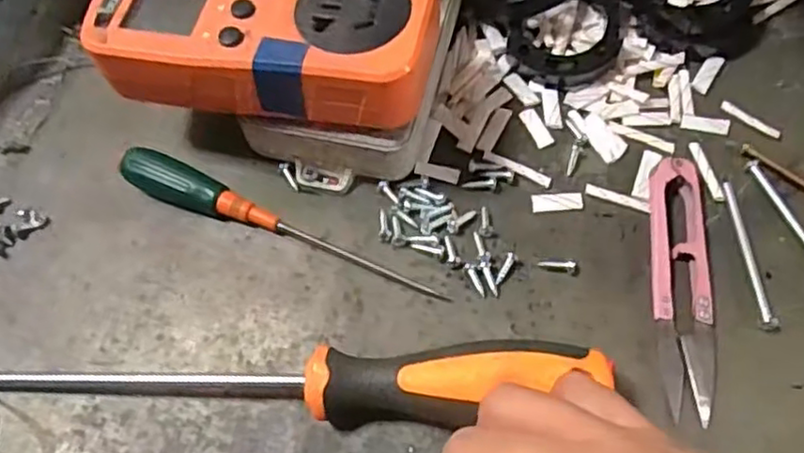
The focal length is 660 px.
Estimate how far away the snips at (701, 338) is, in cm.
25.3
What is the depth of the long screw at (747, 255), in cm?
25.9
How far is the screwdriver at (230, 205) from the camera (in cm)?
26.9
